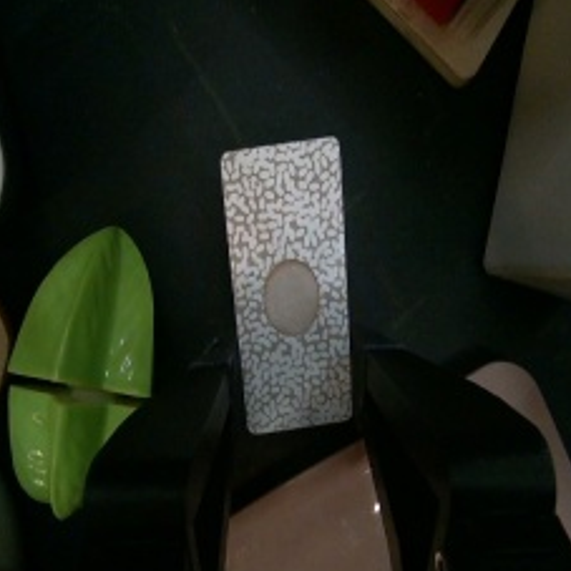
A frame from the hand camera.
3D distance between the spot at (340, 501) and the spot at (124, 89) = 152 mm
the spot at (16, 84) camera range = 156 mm
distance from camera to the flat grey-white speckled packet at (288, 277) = 119 mm
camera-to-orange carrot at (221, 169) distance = can't see any orange carrot
